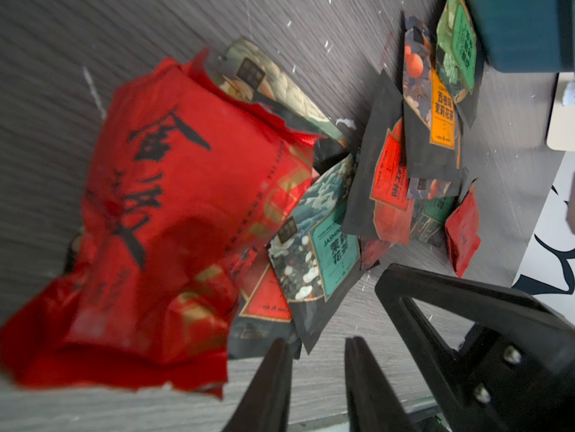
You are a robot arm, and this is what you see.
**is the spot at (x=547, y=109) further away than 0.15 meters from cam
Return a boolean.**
true

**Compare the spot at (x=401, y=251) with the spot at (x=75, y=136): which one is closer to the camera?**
spot at (x=75, y=136)

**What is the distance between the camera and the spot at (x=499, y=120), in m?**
0.258

